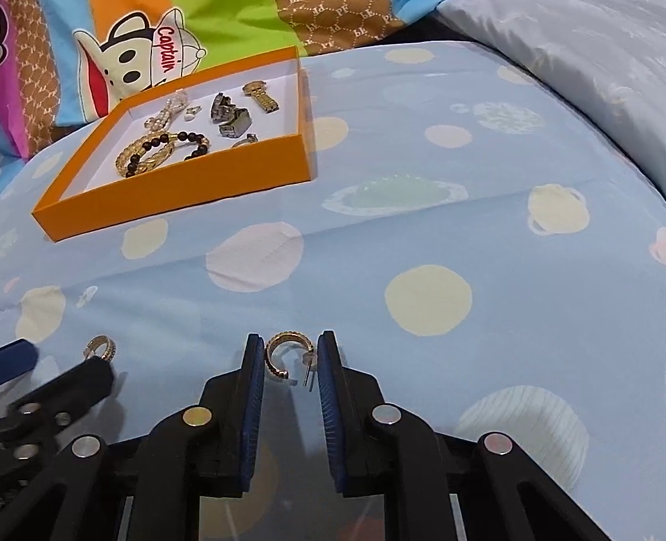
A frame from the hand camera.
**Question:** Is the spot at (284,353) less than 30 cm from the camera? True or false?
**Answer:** True

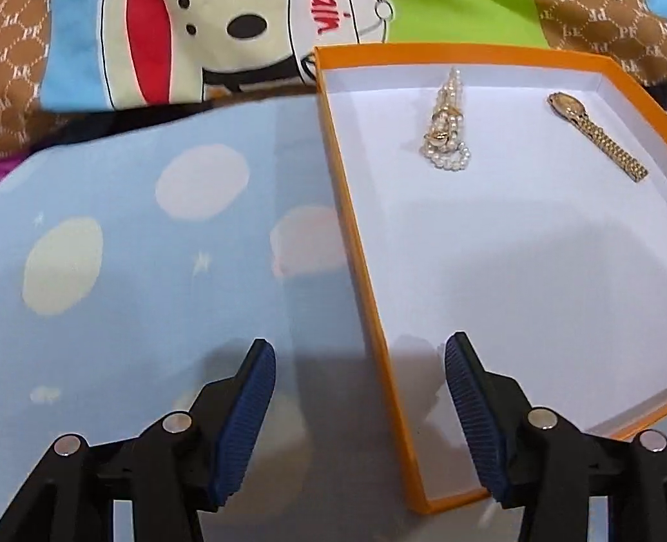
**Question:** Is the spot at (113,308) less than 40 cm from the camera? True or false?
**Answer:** True

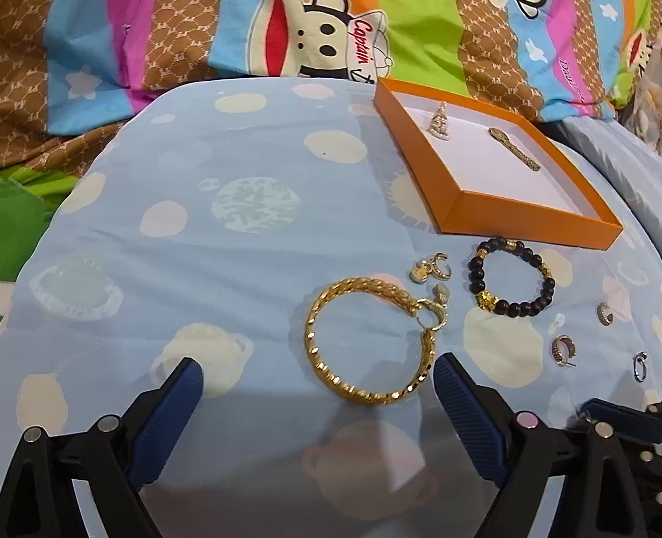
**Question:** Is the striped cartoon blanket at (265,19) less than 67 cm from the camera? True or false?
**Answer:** True

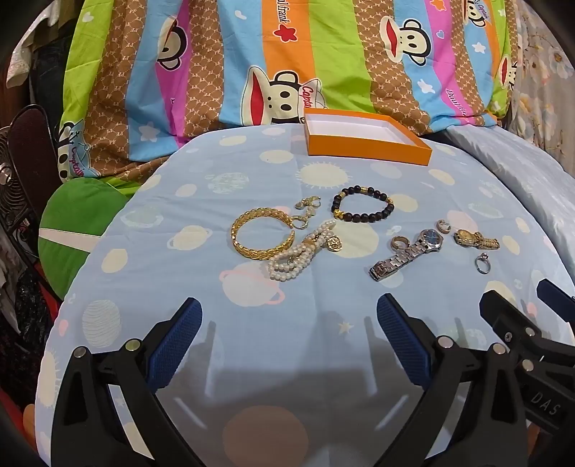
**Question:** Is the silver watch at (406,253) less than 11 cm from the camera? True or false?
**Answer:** False

